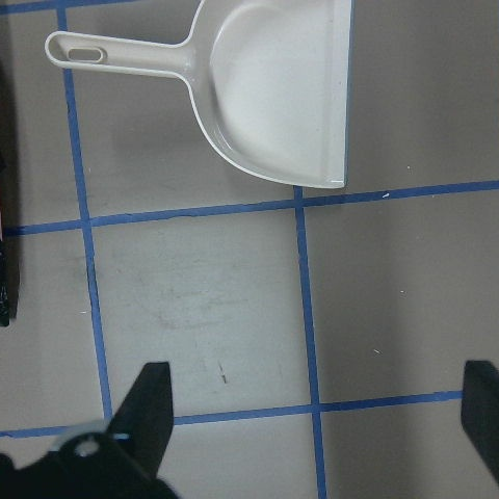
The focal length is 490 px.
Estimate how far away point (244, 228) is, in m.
0.55
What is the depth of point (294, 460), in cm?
56.5
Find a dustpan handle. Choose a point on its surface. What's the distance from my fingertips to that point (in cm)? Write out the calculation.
Where the fingertips would meet: pixel (317, 366), depth ≈ 15.9 cm
Dustpan handle: pixel (74, 51), depth ≈ 45.0 cm
Ahead = object depth - fingertip depth = 45.0 - 15.9 = 29.1 cm
Right of the fingertips ≈ -20.5 cm
Down from the fingertips ≈ -22.2 cm
Straight-line distance = √(ahead² + right² + down²) = √(29.1² + (-20.5)² + (-22.2)²) = 42.0 cm
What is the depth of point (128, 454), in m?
0.10
